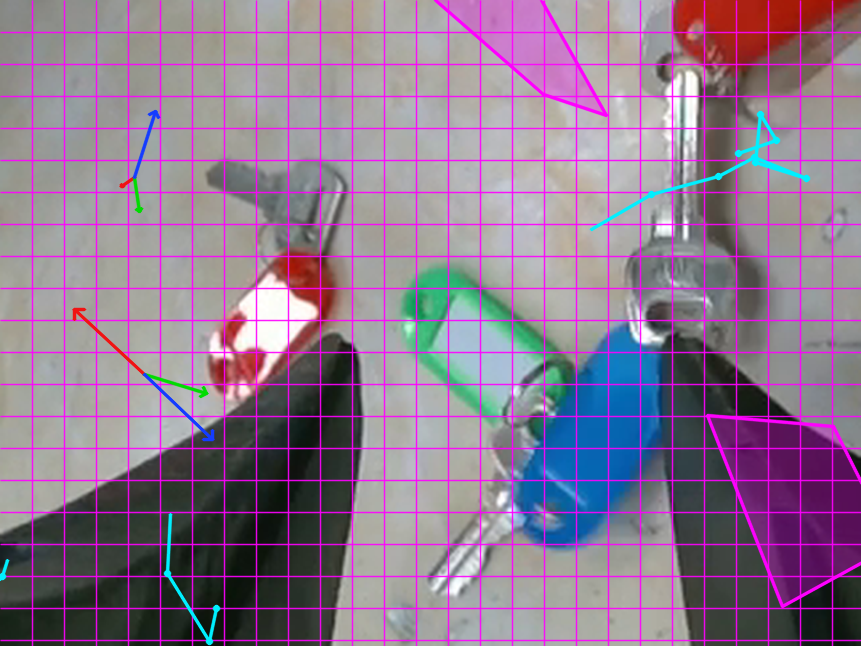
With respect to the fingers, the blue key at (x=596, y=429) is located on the right.
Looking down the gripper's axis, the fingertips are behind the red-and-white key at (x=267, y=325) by 67 millimetres.
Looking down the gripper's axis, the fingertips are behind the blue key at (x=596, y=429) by 15 millimetres.
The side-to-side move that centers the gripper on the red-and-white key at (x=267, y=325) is 66 millimetres left.
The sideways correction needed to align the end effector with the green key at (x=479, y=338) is 10 millimetres left.
